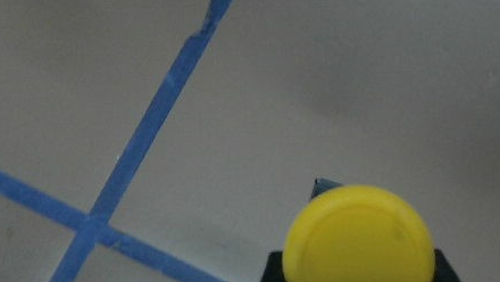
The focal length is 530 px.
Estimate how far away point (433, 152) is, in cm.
28.1
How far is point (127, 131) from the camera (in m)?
0.256
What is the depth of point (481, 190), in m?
0.286
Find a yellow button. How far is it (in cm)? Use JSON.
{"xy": [359, 246], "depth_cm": 14.1}
